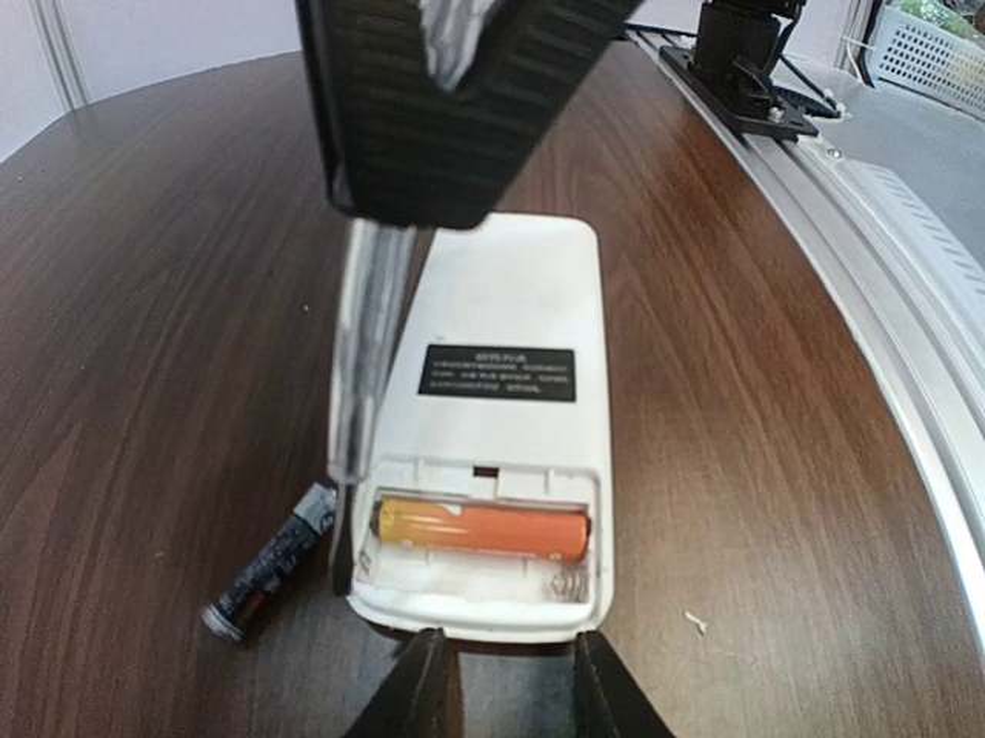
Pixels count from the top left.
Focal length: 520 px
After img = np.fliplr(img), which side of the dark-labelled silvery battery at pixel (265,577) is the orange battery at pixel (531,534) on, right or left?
left
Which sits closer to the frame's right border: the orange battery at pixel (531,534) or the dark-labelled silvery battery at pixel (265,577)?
the orange battery
